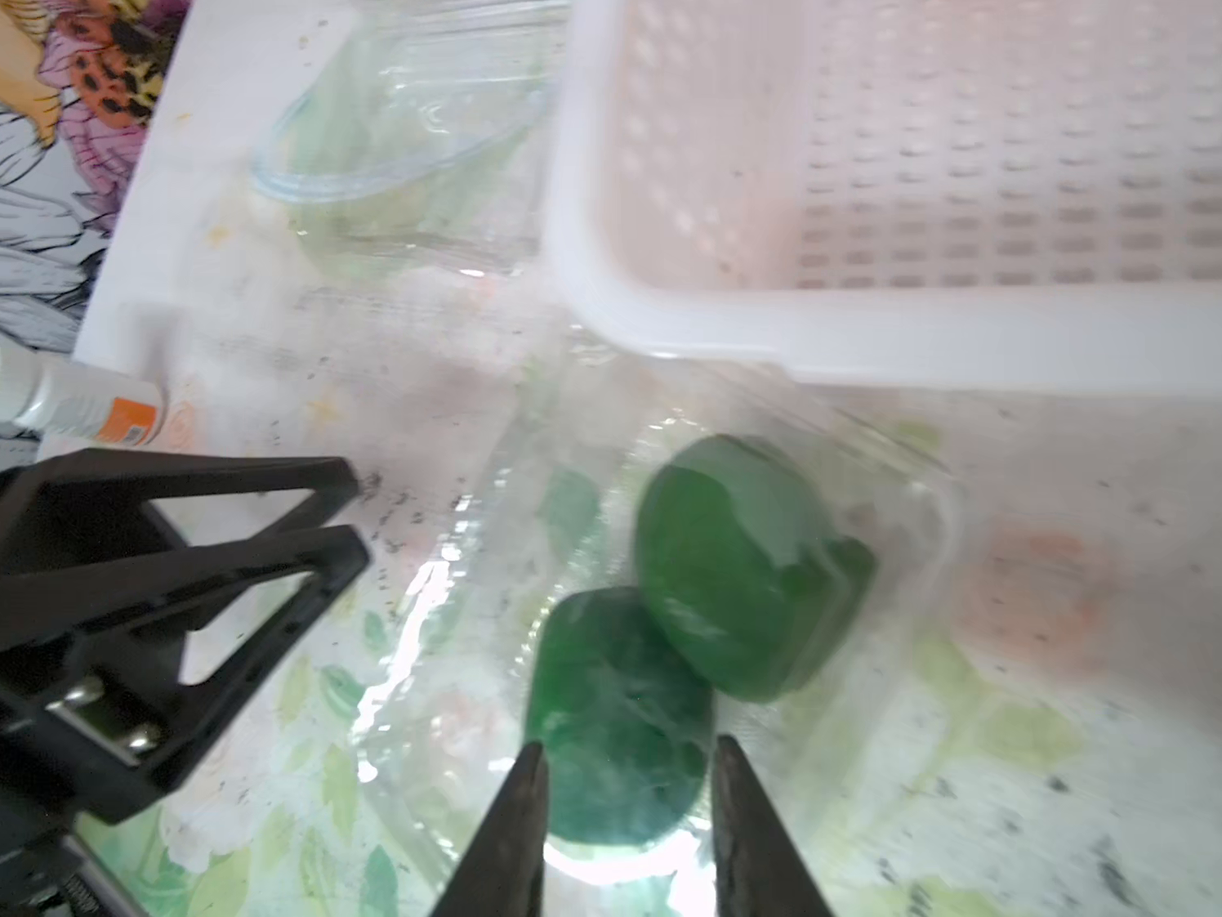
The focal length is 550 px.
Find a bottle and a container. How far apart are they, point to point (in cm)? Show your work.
Bottle: pixel (25, 387), depth ≈ 30.6 cm
Container: pixel (1059, 163), depth ≈ 18.3 cm
Gap across the image ≈ 48.3 cm
Depth gap = 30.6 − 18.3 = 12.3 cm
Total distance = √(gap across the image² + depth gap²) = √(48.3² + 12.3²) = 49.8 cm
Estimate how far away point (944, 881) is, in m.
0.165
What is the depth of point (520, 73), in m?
0.293
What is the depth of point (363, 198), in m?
0.325
